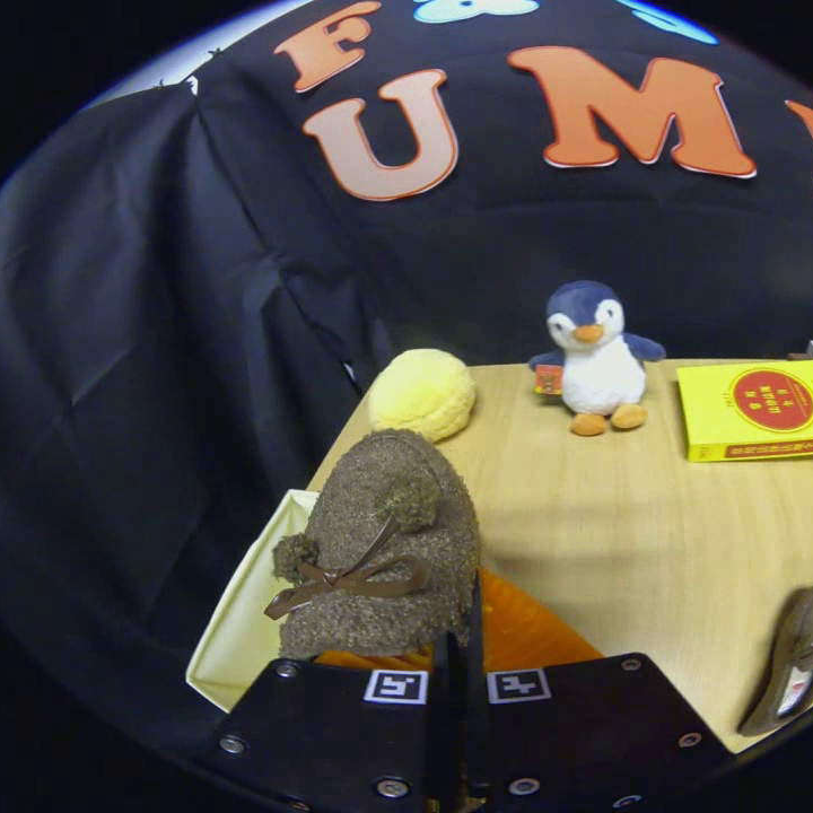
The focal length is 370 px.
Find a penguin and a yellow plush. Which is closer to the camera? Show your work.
Penguin: pixel (594, 359), depth ~ 45.7 cm
Yellow plush: pixel (422, 392), depth ~ 50.7 cm
Compare the depths: 45.7 < 50.7
Closer to the camera: penguin
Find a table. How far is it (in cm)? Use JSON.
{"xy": [653, 542], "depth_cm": 35.3}
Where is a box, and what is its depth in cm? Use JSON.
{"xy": [241, 632], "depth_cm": 23.2}
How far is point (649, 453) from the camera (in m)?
0.445
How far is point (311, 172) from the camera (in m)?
0.585
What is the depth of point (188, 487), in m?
0.612
